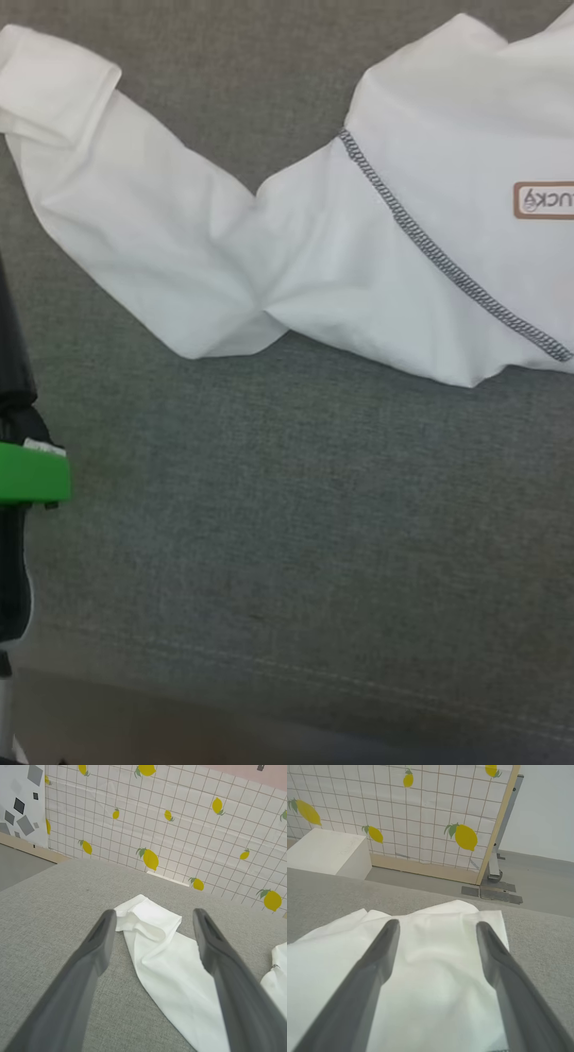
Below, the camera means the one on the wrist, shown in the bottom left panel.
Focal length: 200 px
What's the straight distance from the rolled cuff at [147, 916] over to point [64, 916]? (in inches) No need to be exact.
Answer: 5in
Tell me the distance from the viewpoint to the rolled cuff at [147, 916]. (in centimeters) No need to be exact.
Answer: 24cm
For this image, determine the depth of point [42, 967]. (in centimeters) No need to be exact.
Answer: 20cm
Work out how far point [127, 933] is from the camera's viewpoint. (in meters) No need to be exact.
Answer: 0.25m
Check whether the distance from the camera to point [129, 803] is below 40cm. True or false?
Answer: false
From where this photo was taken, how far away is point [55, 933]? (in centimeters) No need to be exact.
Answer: 24cm
